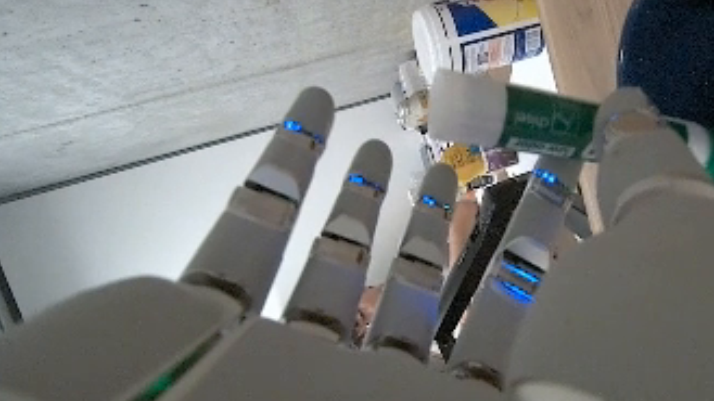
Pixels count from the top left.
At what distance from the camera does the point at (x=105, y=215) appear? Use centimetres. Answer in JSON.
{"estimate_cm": 227.8}
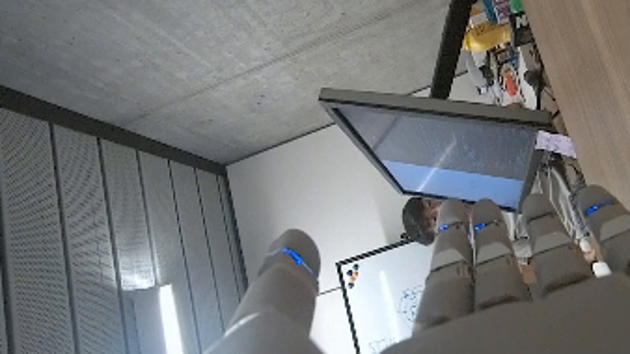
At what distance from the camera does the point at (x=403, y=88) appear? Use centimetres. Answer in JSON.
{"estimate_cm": 233.7}
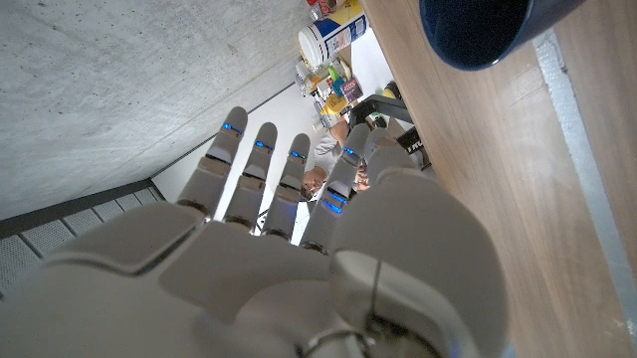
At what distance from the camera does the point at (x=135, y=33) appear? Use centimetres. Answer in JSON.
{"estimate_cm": 53.3}
